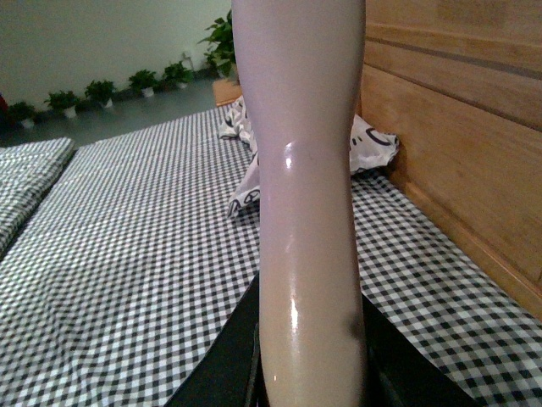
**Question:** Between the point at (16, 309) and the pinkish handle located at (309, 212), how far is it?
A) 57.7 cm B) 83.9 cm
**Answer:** B

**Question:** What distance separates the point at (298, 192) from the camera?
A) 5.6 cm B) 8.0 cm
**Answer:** B

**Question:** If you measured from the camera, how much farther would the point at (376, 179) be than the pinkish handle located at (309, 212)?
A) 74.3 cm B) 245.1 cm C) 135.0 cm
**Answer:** A

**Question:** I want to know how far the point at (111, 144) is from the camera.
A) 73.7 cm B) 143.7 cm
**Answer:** B

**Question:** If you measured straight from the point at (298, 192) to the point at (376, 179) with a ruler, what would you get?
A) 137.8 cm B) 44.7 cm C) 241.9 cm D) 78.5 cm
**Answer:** D

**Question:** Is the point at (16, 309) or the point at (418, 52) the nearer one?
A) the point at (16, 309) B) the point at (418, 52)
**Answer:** B

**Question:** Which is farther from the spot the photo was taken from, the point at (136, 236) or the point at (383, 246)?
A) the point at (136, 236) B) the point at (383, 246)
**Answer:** A

